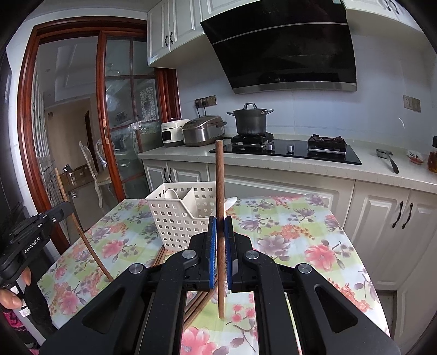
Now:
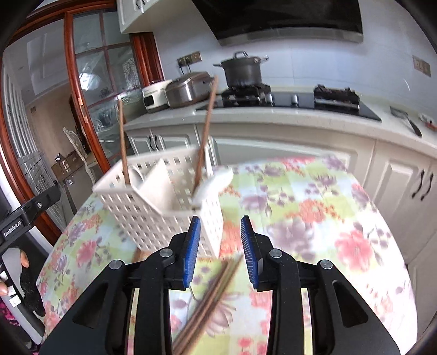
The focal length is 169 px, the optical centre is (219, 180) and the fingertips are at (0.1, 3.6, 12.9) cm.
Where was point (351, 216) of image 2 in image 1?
[321, 236]
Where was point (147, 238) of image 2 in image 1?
[175, 237]
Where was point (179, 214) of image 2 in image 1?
[204, 218]
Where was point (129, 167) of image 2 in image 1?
[167, 189]
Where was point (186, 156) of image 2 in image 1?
[209, 187]
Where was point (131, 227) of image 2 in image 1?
[166, 228]
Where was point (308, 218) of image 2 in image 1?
[287, 235]
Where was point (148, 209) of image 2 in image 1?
[185, 215]
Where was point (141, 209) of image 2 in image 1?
[180, 214]
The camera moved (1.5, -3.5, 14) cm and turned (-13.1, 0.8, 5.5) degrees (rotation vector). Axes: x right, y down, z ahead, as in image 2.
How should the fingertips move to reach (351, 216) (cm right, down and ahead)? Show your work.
In image 1: (321, 236)
Lens distortion: too large to triangulate
Estimated depth ~ 23.4 cm
Right of the camera ~ 24.3 cm
Down from the camera ~ 6.7 cm
From the fingertips = (right, down, depth) - fingertips = (24.3, 6.7, 23.4) - (0.1, 3.6, 12.9) = (24.2, 3.1, 10.5) cm
Between the fingers? no
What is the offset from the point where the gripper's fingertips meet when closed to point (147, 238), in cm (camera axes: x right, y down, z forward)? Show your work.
In image 1: (175, 237)
Lens distortion: large, but it has little effect on this depth
Corrected for the turn = (175, 237) rotated by (13.1, -0.8, -5.5) degrees = (178, 200)
Shift in y = 200 - 238 = -38 px
Pixels from centre = 200 - 180 = 20 px
Depth = (focal length * move down - pixels from centre * move ahead) / shift = (169 * (-3.5) - 20 * 14) / (-38) = (-591.5 - 280) / (-38) = -871.5 / (-38) = 22.9 cm
Right of the camera ~ -10.9 cm
Down from the camera ~ 8.7 cm
From the fingertips = (right, down, depth) - fingertips = (-10.9, 8.7, 22.9) - (0.1, 3.6, 12.9) = (-11.0, 5.1, 10.0) cm
Between the fingers? no
